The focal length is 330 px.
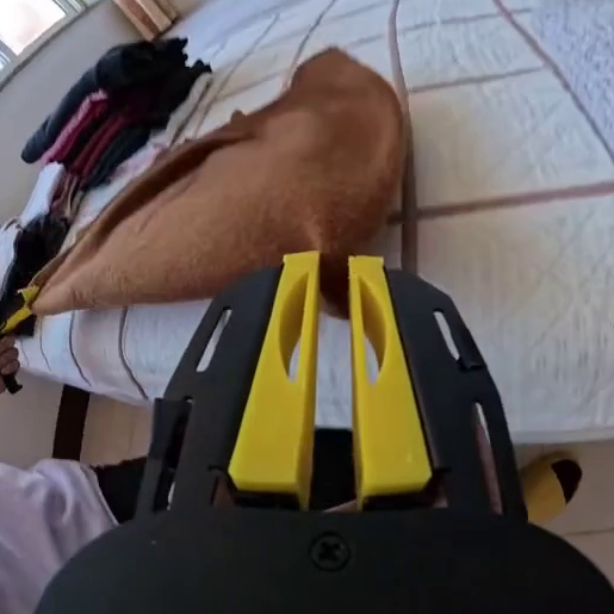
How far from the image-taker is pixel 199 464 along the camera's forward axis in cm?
6.3

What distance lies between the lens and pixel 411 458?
62mm

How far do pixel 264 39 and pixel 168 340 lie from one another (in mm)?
761

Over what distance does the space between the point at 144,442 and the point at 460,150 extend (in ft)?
4.506

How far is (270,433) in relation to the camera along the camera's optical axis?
6.8 centimetres

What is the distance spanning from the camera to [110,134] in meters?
0.550

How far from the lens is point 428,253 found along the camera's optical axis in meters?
0.243

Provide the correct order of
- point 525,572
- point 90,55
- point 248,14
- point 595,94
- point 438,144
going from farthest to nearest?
1. point 90,55
2. point 248,14
3. point 438,144
4. point 595,94
5. point 525,572

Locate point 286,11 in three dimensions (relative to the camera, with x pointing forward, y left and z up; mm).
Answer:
(735, 79, 847)

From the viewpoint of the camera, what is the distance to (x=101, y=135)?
1.815 feet

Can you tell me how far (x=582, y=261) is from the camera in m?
0.176

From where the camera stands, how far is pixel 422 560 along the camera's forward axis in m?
0.042

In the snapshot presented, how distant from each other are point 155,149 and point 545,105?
642 millimetres

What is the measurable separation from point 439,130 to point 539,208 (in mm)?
136

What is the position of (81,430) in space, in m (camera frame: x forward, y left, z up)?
(1.430, 1.161, -0.627)

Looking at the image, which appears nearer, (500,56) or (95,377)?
(500,56)

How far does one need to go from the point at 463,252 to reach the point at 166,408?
0.225 m

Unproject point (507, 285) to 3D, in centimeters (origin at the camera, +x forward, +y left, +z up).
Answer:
(20.3, -13.8, 1.5)

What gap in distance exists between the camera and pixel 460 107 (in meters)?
0.286

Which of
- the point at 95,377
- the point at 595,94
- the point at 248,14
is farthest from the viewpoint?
the point at 248,14

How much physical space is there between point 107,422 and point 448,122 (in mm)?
1666

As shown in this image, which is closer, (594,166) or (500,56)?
(594,166)

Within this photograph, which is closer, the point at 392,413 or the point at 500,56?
the point at 392,413
